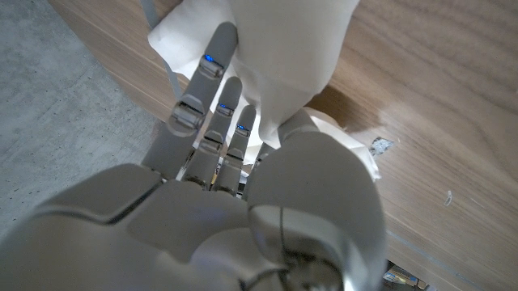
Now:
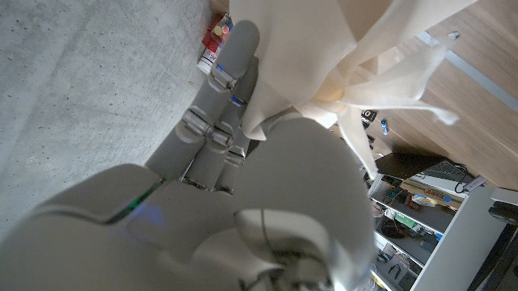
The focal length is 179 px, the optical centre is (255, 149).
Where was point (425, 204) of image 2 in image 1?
[396, 282]
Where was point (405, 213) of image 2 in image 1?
out of view
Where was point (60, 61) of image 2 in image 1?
out of view
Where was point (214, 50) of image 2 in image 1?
hidden
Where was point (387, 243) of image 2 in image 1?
out of view
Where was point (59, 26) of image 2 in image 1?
out of view
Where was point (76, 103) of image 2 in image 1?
out of view
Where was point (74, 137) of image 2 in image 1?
out of view
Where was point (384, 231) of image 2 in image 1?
out of view
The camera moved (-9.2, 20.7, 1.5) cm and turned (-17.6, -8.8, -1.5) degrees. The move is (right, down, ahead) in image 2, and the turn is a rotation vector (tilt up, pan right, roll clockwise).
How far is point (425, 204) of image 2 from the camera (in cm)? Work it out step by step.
Match in image 1: (396, 282)
Lens distortion: small, but non-square pixels can throw off triangulation
Depth by eye ≈ 210.6 cm
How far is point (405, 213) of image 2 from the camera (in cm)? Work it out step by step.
Match in image 1: out of view, so can't triangulate
Depth by eye ≈ 210.5 cm
